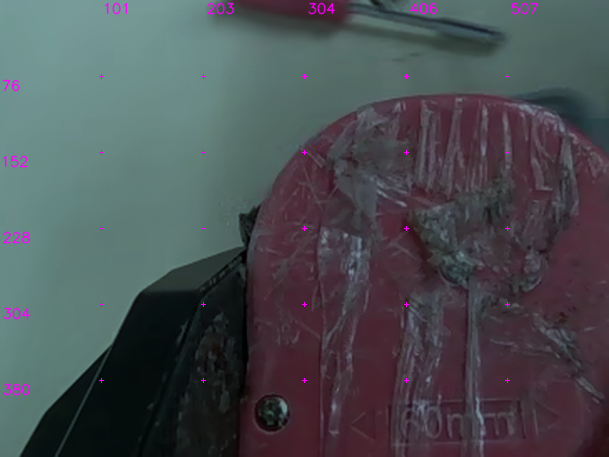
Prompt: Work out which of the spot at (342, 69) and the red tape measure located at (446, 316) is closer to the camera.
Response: The red tape measure located at (446, 316)

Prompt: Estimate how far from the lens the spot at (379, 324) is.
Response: 8.6 cm

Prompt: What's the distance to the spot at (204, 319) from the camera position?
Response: 8.0 cm

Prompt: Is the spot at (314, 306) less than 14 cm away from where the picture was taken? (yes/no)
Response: Yes

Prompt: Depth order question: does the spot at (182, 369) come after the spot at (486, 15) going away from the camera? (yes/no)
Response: No

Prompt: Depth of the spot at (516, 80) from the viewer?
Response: 28.1 cm

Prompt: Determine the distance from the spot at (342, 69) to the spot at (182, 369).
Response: 26.6 cm

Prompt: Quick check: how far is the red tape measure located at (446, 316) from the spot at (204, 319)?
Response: 3.1 cm

